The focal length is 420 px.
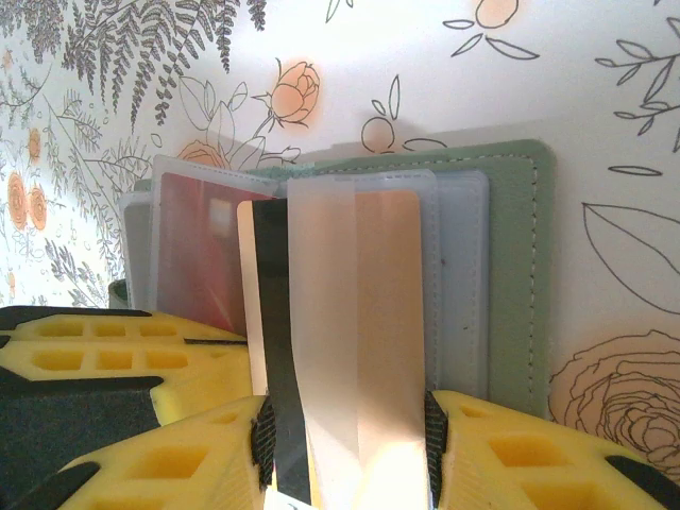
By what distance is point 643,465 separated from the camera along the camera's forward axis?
60 millimetres

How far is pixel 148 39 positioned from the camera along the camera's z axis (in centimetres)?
16.5

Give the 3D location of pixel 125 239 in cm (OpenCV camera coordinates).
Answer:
(-7.8, -0.5, 14.9)

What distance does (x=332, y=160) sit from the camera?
0.374 ft

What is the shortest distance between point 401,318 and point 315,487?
0.055 meters

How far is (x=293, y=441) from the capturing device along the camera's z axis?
111 mm

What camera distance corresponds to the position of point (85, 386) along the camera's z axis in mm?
88

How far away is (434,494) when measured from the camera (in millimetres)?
85

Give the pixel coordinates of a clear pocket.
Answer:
(361, 288)

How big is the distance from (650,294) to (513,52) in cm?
5.3

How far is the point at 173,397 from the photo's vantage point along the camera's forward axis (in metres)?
0.094

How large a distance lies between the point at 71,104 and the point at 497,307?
23.3cm

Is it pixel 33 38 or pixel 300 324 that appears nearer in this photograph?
pixel 300 324

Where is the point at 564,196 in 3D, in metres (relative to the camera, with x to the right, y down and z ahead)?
(0.043, -0.011, 0.080)

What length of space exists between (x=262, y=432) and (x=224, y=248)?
0.060 metres

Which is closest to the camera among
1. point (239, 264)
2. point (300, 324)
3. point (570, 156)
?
point (570, 156)

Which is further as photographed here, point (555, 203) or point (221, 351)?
point (221, 351)

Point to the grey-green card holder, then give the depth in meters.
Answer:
(515, 267), 0.085 meters

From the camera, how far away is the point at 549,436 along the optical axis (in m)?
0.069
